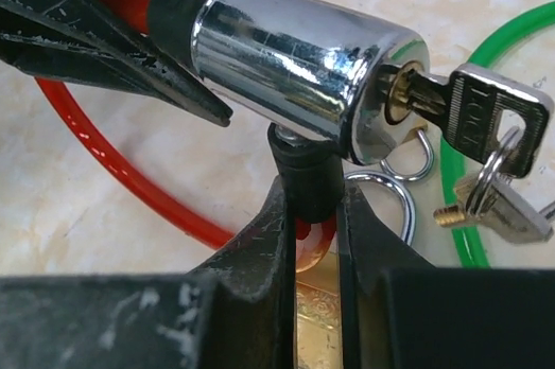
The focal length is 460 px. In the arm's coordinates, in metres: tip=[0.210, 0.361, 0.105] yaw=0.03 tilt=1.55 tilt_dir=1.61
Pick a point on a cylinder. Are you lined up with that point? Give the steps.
Cylinder: at (302, 67)
Spot straight below the gripper: (326, 187)
Offset right in the image ≈ 0.011 m (measured in the arm's xy plane; from this camera angle, the point appears left of the landing spot)
Offset up in the image ≈ -0.023 m (measured in the arm's xy plane; from this camera angle, the point appears above the landing spot)
Image right, in the arm's axes = (cos(yaw), sin(yaw)) = (cos(0.03), sin(0.03)) = (1.000, 0.030)
Image up, in the arm's axes = (-sin(yaw), cos(yaw)) = (-0.030, 1.000)
Move = offset right × image right + offset up × image up = 0.011 × (1.000, 0.030) + (-0.023) × (-0.030, 1.000) = (0.012, -0.023) m
Target = tip + move = (0.210, 0.361) + (0.012, -0.023) = (0.222, 0.338) m
Length of the move = √(0.012² + (-0.023)²) = 0.026 m
Lined up (within 0.02 m)? 0.026 ≥ 0.02, so no
